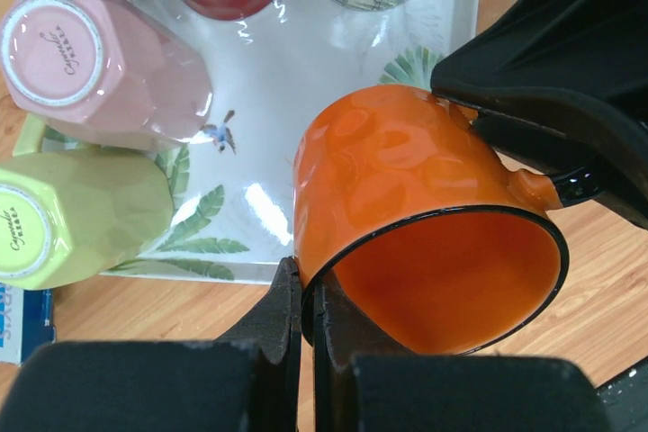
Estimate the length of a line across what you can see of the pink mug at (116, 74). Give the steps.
True size: about 11.9 cm
Edge pixels: (4, 74), (207, 74)
Size in the image = 207 - 4 = 203 px
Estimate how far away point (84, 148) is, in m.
0.23
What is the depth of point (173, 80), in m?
0.22
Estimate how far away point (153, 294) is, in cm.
31.4
